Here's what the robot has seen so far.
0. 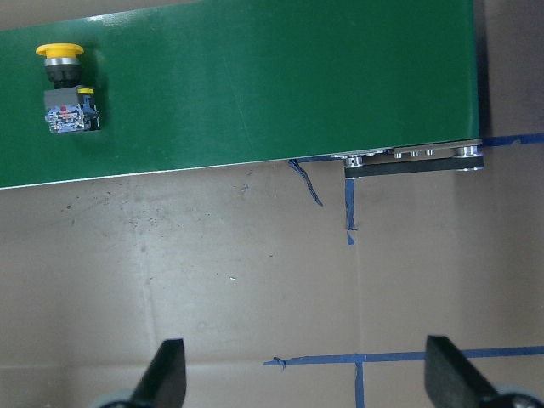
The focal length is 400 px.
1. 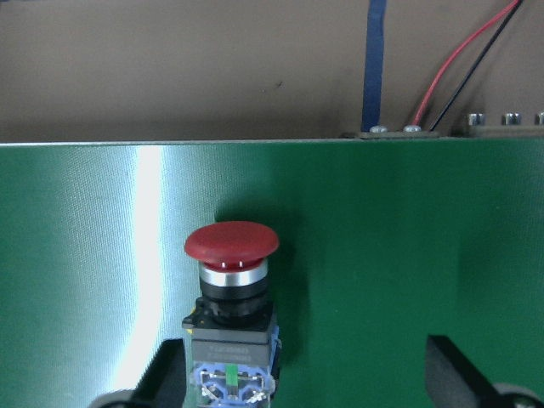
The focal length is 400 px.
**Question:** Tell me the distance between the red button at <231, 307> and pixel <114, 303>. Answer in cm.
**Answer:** Roughly 7.7 cm in a straight line.

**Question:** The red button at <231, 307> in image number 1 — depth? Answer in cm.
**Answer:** Approximately 15.7 cm.

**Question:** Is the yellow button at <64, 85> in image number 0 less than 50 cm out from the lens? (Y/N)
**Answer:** Y

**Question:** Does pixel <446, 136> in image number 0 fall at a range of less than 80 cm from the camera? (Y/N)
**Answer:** Y

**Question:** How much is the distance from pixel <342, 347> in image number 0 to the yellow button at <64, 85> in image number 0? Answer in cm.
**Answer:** Looks like 40.5 cm.

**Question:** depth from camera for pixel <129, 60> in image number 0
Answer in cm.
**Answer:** I'd say 37.3 cm.

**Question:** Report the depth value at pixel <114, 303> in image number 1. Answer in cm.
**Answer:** I'd estimate 20.0 cm.

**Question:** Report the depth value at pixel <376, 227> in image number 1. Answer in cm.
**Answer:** Somewhere near 17.8 cm.

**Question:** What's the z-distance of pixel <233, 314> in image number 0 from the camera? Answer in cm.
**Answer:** The depth is 47.2 cm.

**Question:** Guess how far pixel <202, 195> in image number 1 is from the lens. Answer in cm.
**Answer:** 18.5 cm from the camera.

